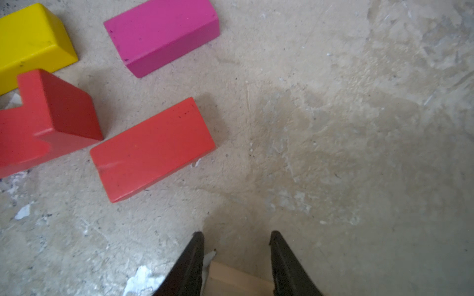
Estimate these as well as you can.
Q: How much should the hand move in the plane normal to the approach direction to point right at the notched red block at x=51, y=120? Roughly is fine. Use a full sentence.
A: The alignment correction needed for the notched red block at x=51, y=120 in the gripper's frame is 0.08 m left and 0.06 m up.
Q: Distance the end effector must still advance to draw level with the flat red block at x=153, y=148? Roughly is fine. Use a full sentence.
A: Along where the gripper points, the separation between its tips and the flat red block at x=153, y=148 is 0.02 m.
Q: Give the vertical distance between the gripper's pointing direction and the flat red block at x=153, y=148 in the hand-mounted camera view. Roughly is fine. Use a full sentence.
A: The gripper's vertical error to the flat red block at x=153, y=148, expressed in its own frame, is 0.05 m up.
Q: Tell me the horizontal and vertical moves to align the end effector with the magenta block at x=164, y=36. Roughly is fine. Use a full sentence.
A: The end effector points straight at the magenta block at x=164, y=36 after shifting 0.04 m left and 0.10 m up.
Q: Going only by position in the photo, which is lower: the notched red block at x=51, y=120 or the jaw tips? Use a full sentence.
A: The jaw tips are lower in the photo.
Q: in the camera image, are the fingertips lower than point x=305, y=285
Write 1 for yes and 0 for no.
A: 0.
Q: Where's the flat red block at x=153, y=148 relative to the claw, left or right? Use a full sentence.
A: Compared with the jaws, the flat red block at x=153, y=148 is off to the left.
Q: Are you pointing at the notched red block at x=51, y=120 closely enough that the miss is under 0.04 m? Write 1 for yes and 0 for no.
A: 0
